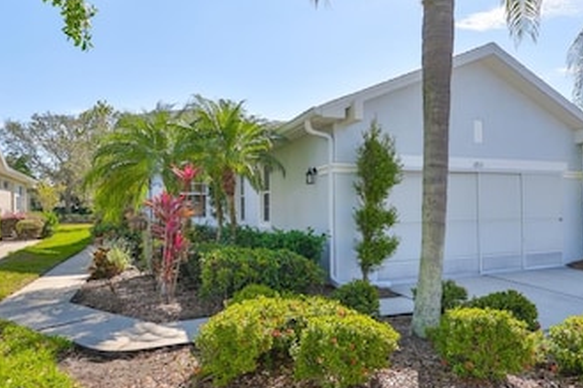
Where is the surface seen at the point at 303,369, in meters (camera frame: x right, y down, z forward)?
(0.14, 1.64, 4.23)

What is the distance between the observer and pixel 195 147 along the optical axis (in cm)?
1100

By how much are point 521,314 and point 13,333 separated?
6.76 meters

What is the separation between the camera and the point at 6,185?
31536mm

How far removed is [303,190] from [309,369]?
24.3ft

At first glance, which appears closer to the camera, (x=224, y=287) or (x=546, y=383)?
(x=546, y=383)

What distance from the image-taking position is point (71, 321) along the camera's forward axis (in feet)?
23.5

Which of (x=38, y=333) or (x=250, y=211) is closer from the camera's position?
(x=38, y=333)

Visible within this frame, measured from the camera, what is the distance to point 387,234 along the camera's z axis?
9858 mm

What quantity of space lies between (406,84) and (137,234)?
10458mm

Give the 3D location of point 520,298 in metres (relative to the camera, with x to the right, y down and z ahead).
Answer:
(3.01, 1.37, 5.67)

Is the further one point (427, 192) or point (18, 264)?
point (18, 264)

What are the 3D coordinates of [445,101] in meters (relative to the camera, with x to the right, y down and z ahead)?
(1.93, -1.13, 5.52)

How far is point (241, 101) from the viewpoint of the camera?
11.2 m

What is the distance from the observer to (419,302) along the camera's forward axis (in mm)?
5706

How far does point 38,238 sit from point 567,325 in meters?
25.0

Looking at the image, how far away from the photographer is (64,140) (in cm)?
4480

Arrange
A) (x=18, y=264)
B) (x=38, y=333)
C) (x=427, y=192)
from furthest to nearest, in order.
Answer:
(x=18, y=264)
(x=38, y=333)
(x=427, y=192)

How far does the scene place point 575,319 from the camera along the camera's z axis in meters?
4.67

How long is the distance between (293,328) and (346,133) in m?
5.74

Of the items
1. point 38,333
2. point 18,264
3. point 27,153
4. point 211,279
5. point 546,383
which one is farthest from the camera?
point 27,153

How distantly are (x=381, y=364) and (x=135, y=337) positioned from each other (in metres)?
3.44

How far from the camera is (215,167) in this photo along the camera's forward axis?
1076 cm
